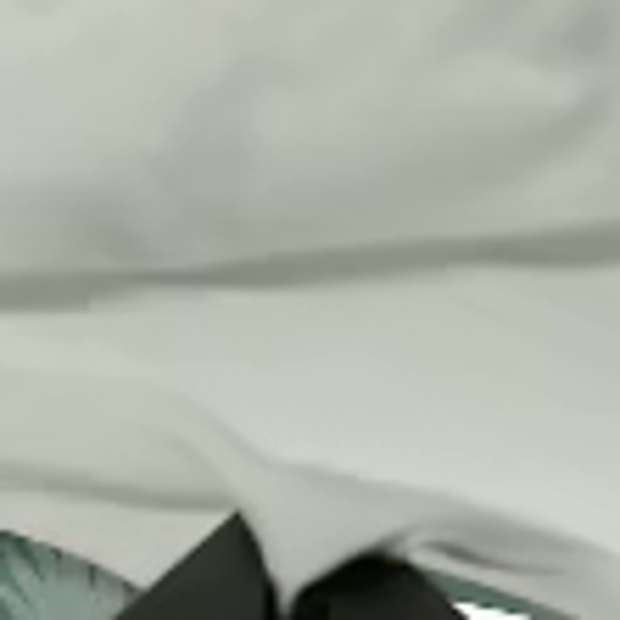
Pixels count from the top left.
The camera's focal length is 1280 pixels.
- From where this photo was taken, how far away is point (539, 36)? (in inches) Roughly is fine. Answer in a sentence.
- The depth is 8 inches.
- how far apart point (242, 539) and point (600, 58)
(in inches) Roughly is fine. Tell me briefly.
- Approximately 4 inches.
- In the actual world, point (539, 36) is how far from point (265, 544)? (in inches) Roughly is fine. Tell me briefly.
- Roughly 4 inches.
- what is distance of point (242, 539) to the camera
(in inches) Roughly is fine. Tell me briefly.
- Approximately 7 inches.
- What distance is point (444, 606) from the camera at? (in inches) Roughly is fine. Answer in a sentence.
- The camera is 6 inches from point (444, 606).
